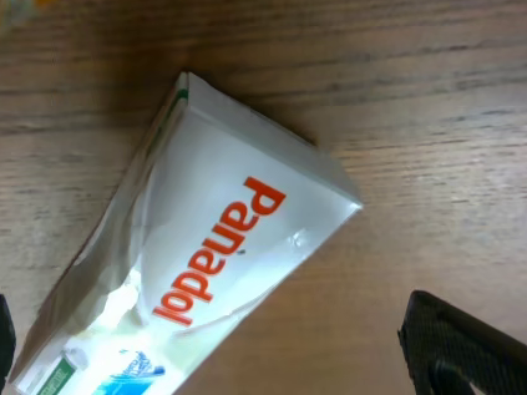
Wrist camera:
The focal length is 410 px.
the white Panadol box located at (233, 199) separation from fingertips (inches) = 1
